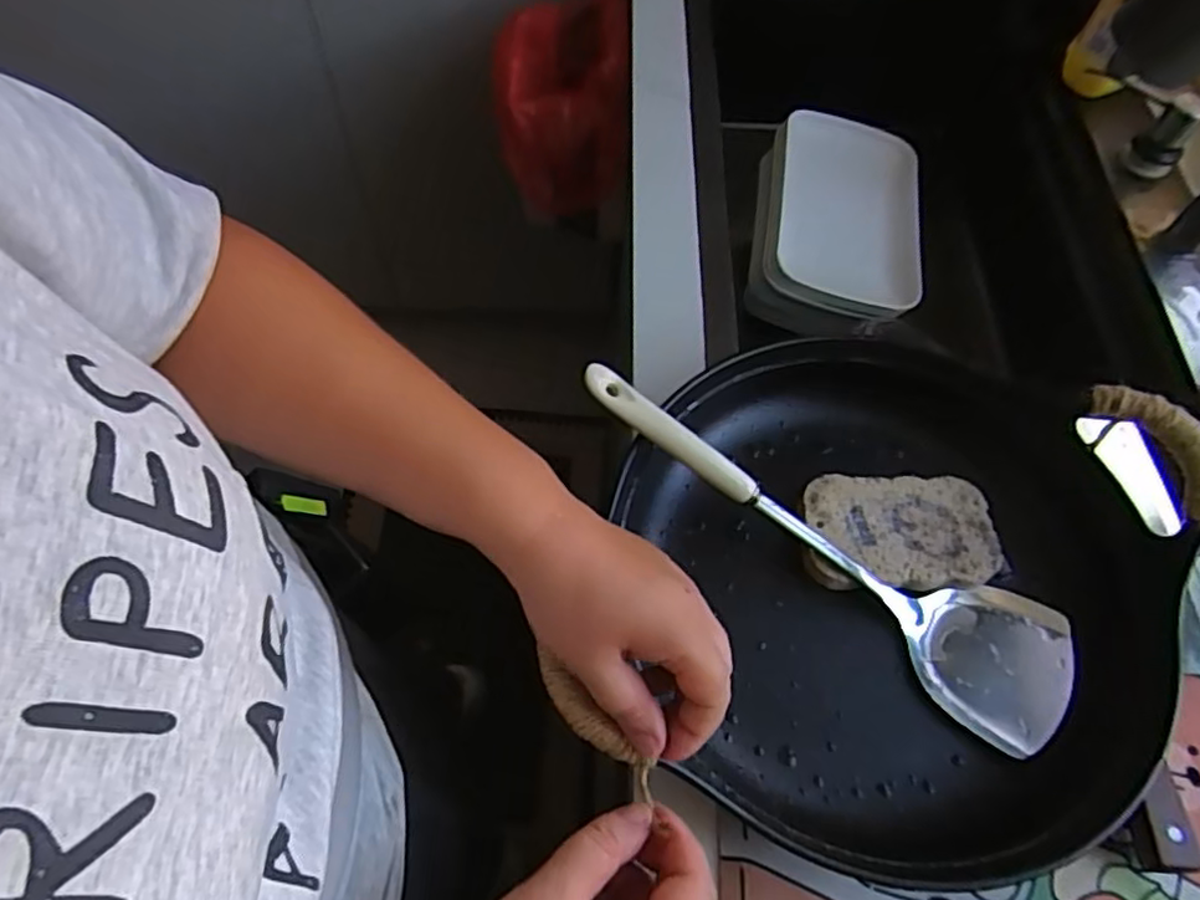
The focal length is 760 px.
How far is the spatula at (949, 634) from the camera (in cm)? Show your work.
Edge pixels: (585, 386), (1075, 680)
True size ~ 34.9 cm
Size in pixels = sqrt((1075 - 585)**2 + (680 - 386)**2) = 571 px
Distance = focal length * true size / size in pixels = 760 * 34.9 / 571 = 46.5 cm
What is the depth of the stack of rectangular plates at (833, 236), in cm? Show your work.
Edge pixels: (832, 114), (832, 334)
True size ~ 22.6 cm
Size in pixels = 334 - 114 = 220 px
Distance = focal length * true size / size in pixels = 760 * 22.6 / 220 = 78.1 cm
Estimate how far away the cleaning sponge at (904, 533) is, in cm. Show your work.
Edge pixels: (803, 555), (1005, 558)
True size ~ 13.4 cm
Size in pixels = sqrt((1005 - 803)**2 + (558 - 555)**2) = 202 px
Distance = focal length * true size / size in pixels = 760 * 13.4 / 202 = 50.4 cm
